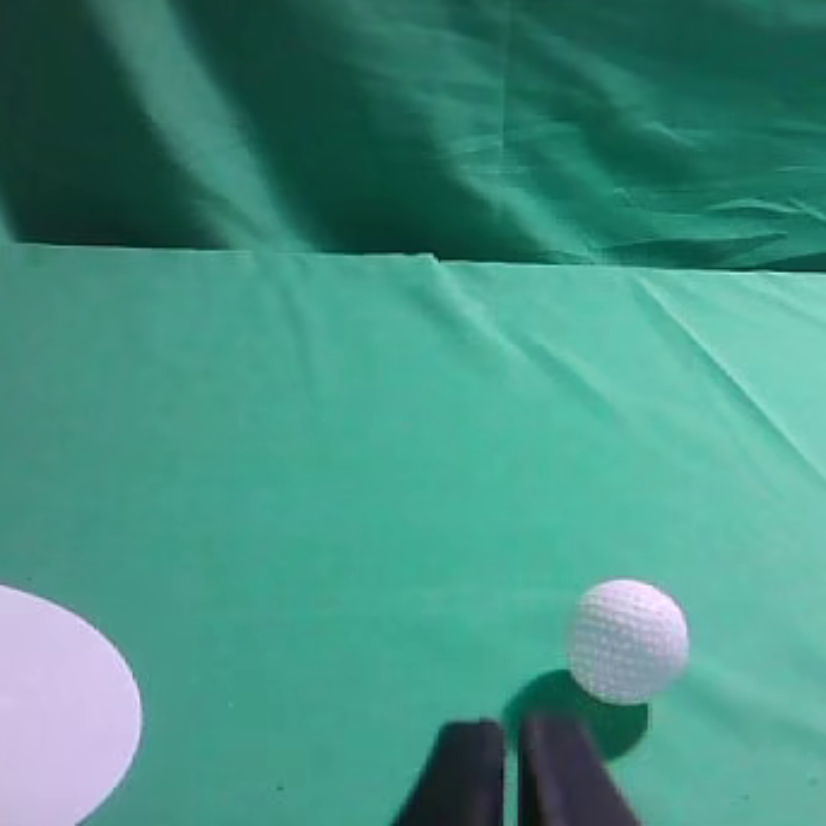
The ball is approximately 3.7 cm in width.
